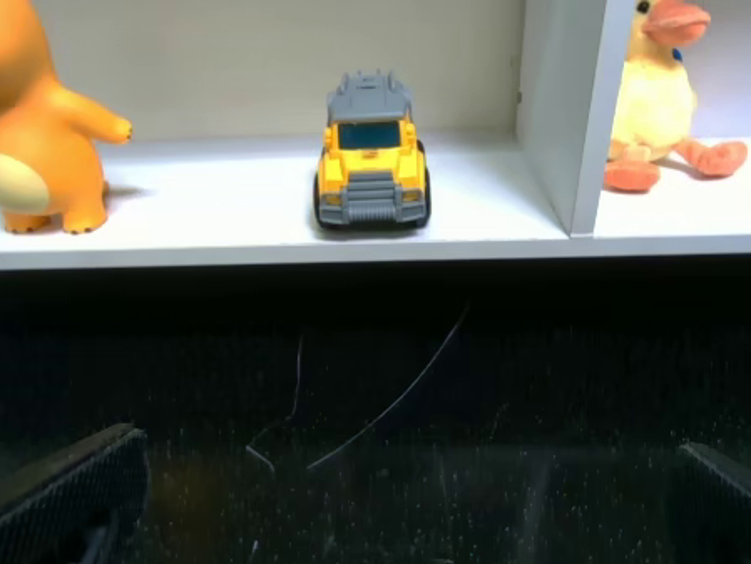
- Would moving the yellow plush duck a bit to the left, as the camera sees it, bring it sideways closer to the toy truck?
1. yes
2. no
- 1. yes
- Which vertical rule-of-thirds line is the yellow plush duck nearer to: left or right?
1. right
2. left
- 1. right
